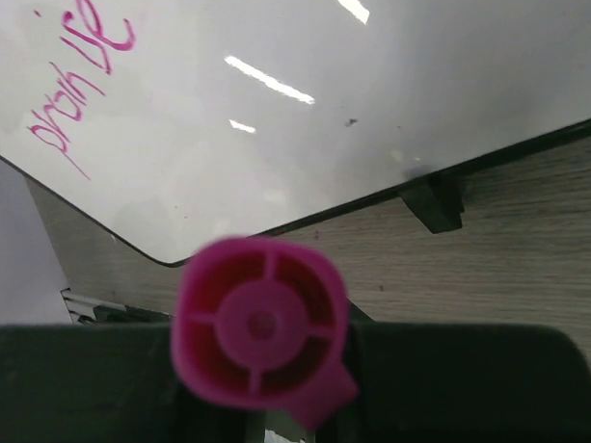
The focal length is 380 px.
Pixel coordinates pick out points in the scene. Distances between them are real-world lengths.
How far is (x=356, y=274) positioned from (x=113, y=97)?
16.0 cm

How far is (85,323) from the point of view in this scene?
655 mm

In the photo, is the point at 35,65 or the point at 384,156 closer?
the point at 384,156

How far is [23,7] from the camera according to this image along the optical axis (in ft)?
0.491

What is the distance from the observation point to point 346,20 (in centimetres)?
10.9

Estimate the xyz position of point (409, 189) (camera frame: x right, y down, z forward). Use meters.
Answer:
(0.044, -0.013, 0.147)

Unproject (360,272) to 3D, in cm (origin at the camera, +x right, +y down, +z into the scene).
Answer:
(3.8, 3.0, 22.4)

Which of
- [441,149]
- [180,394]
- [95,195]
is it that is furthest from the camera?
[95,195]

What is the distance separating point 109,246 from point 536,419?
1.736 ft

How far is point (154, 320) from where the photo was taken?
46.4 centimetres

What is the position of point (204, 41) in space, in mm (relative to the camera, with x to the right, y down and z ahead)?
(-32, -64, 133)

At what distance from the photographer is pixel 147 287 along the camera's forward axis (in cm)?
45.0

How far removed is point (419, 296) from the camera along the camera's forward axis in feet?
0.664

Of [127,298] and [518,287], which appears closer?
[518,287]

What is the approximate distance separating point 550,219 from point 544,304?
0.130 feet

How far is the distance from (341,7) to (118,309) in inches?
21.95

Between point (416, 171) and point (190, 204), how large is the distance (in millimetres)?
142

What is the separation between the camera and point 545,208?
150mm

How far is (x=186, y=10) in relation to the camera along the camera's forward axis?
0.125 metres

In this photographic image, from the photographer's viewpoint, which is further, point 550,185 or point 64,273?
point 64,273

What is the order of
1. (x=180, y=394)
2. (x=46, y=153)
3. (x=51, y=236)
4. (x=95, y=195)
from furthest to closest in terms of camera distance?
(x=51, y=236) > (x=95, y=195) > (x=46, y=153) > (x=180, y=394)

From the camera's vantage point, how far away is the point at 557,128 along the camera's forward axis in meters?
0.112

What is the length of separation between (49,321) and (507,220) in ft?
2.798
